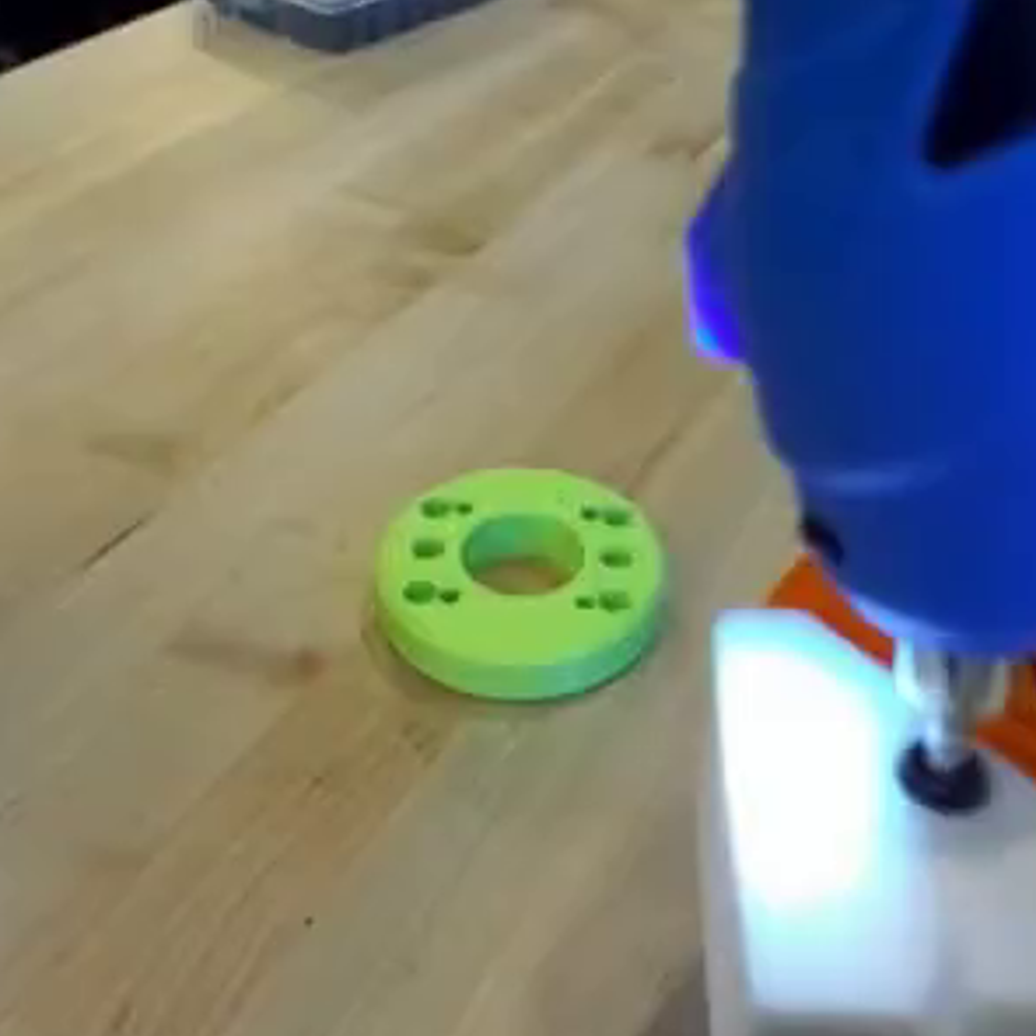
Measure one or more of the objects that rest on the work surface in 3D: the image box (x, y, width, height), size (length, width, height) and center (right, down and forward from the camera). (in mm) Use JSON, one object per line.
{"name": "green plastic ring", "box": [374, 469, 291, 231], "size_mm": [86, 79, 21], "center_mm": [1, 23, 395]}

